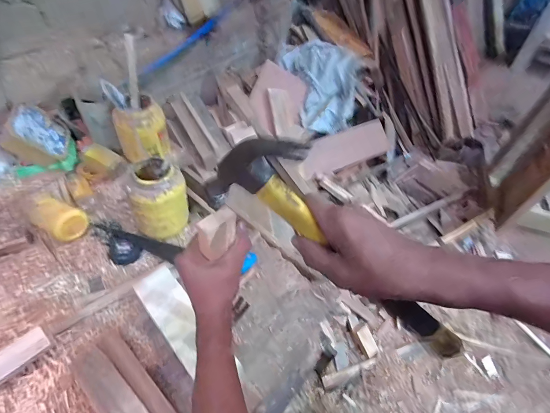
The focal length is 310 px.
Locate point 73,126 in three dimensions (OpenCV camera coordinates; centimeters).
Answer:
(-66.9, -26.5, 102.1)

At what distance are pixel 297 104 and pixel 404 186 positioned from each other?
961mm

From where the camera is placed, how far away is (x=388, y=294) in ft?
0.90

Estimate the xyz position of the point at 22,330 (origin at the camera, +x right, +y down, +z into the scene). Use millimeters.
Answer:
(-571, 281, 695)

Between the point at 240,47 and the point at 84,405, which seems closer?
the point at 84,405

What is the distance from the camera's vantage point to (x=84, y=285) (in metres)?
0.79

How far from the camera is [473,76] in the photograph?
7.356 feet

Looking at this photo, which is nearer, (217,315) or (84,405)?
(217,315)

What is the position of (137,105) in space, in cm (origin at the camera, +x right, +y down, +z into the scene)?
(-44.0, -32.4, 98.4)

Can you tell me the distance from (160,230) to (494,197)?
6.750 ft

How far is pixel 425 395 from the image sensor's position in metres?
1.33

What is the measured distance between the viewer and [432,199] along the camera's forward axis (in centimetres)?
203.1

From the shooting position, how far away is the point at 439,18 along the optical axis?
6.057 feet

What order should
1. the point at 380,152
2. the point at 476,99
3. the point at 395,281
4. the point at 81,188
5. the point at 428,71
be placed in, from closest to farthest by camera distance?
the point at 395,281 < the point at 81,188 < the point at 380,152 < the point at 428,71 < the point at 476,99

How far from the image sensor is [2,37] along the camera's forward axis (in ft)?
3.09

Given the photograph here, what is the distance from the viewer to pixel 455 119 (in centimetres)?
224.5

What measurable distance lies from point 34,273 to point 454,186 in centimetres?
237.2

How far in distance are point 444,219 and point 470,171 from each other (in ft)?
2.18

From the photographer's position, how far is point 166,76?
1406 millimetres

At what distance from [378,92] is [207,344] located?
1.77m

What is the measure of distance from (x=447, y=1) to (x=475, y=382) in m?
2.08

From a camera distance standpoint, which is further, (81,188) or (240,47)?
(240,47)

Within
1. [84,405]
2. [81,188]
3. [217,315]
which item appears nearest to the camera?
[217,315]
